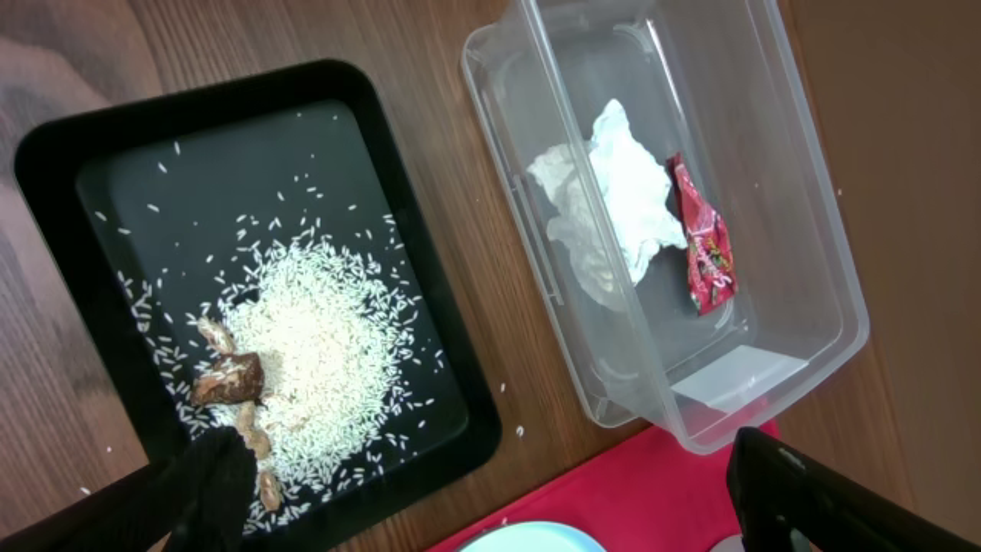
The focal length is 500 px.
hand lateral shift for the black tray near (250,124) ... 15.4 centimeters to the left
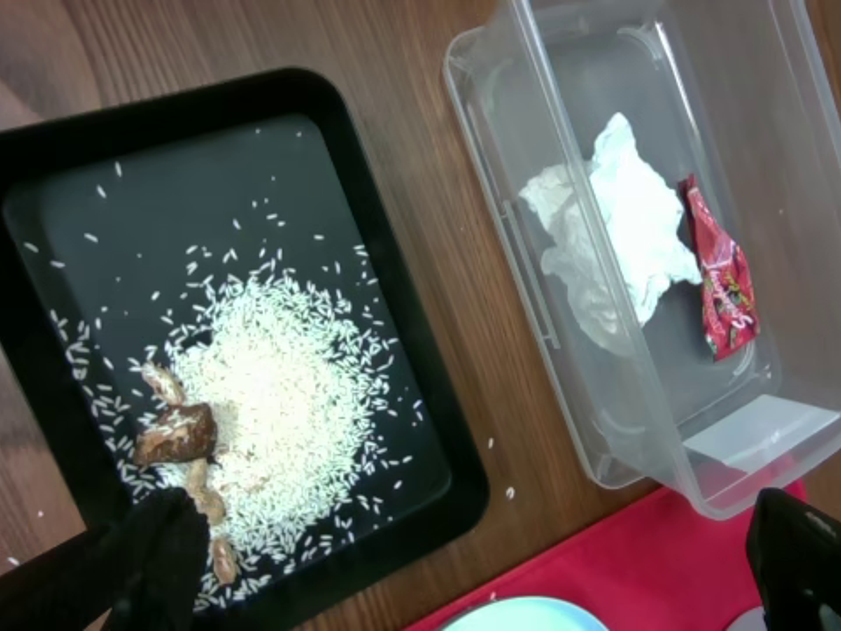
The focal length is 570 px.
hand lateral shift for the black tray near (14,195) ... 23.5 centimeters to the left
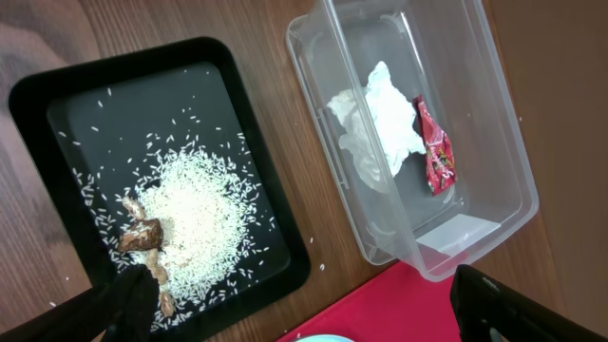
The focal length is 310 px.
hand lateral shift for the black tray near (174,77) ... 13.6 centimeters to the left
